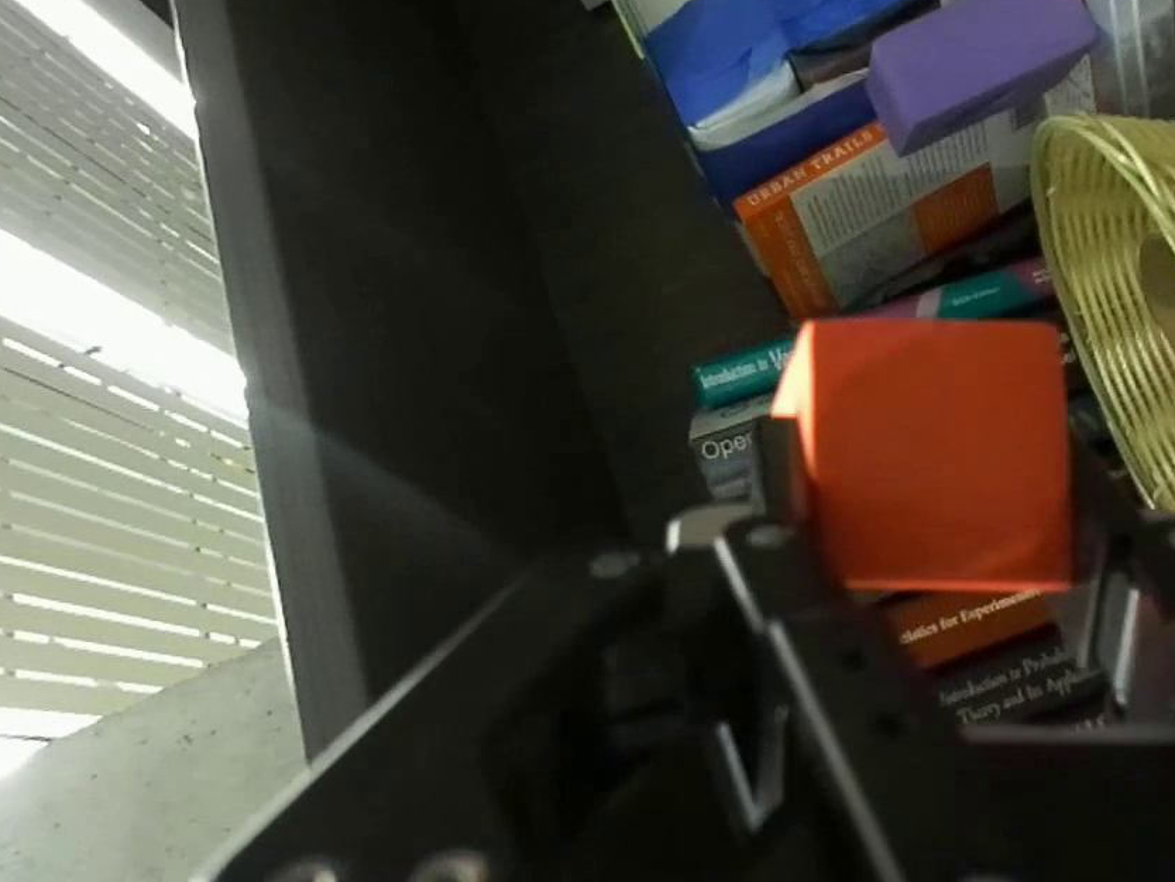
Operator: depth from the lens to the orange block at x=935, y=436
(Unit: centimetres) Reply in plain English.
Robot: In this image, the depth of the orange block at x=935, y=436 is roughly 14.8 cm.
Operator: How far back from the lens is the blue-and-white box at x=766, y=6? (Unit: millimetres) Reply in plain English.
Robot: The blue-and-white box at x=766, y=6 has a depth from the camera of 474 mm.
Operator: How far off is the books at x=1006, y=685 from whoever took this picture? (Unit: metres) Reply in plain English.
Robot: From where the picture was taken, the books at x=1006, y=685 is about 0.444 m away.
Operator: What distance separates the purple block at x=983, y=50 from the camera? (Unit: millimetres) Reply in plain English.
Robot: In camera coordinates, the purple block at x=983, y=50 has a depth of 384 mm.
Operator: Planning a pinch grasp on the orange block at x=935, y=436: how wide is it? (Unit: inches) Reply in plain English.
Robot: From the image, the width of the orange block at x=935, y=436 is estimated at 1.6 in.
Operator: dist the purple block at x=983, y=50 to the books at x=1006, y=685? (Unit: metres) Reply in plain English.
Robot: In the real scene, the purple block at x=983, y=50 and the books at x=1006, y=685 are separated by 0.262 m, point to point.
